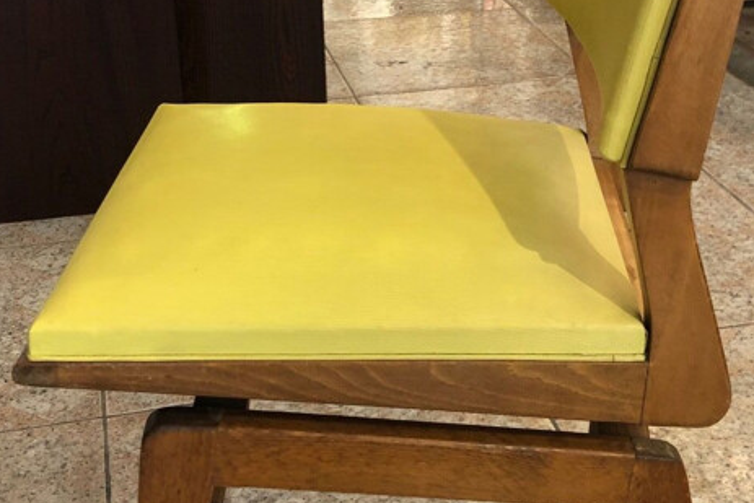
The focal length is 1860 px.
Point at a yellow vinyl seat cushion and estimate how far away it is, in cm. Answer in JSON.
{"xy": [346, 244], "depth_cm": 150.1}
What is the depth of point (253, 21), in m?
2.38
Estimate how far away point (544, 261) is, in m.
1.50
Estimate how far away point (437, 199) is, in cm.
155.6
